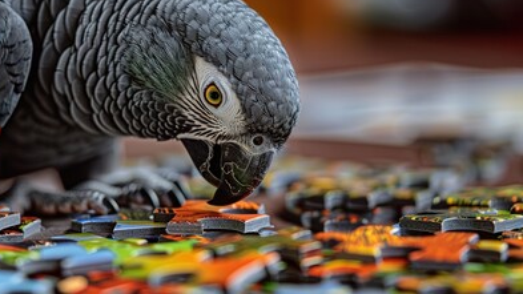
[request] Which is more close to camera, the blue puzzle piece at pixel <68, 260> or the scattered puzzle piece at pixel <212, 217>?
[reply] That's the blue puzzle piece.
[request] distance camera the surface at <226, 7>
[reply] 49 centimeters from the camera.
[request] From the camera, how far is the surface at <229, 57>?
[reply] Its depth is about 48 centimeters.
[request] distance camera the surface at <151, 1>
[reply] Close to 51 centimeters.
